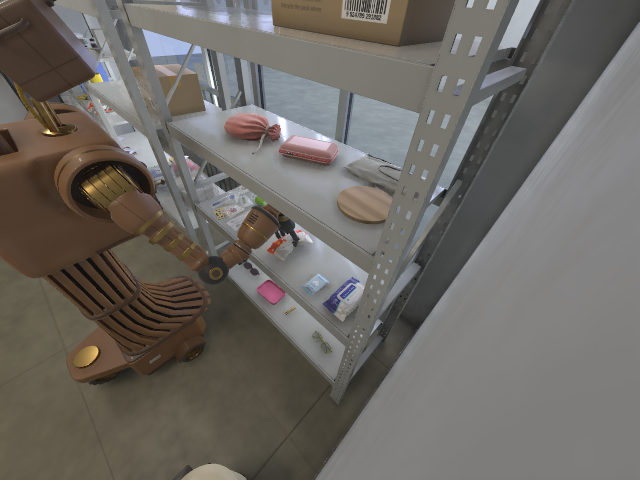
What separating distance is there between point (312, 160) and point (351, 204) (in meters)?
0.26

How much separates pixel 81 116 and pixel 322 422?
157.2 centimetres

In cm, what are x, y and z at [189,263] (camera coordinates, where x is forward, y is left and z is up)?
(79.0, 41.2, -7.4)

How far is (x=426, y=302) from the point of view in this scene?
147.7 centimetres

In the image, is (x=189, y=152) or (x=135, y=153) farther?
(x=189, y=152)

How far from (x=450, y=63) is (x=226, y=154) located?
0.77 metres

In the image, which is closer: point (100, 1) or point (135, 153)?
point (100, 1)

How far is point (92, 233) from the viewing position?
766 mm

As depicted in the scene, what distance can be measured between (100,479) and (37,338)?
0.91m

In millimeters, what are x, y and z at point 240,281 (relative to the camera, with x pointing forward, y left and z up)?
(1582, 502, -262)

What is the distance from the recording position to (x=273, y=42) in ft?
1.55

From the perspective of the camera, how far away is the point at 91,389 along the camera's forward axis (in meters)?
1.28

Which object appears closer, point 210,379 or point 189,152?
point 210,379

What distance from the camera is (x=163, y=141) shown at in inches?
130.58

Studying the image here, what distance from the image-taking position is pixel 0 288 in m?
1.65

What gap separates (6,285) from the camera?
1667 millimetres

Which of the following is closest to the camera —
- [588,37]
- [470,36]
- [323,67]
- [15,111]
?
[470,36]

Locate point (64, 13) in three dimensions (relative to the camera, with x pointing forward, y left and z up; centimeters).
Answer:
(233.7, 238.5, 211.4)

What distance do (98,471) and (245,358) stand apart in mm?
704

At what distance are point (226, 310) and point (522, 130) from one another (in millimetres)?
1717

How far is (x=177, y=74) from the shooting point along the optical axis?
1.17 m

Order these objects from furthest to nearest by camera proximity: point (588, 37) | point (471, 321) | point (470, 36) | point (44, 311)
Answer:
point (44, 311)
point (588, 37)
point (470, 36)
point (471, 321)

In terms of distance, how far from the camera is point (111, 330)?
104.7 cm
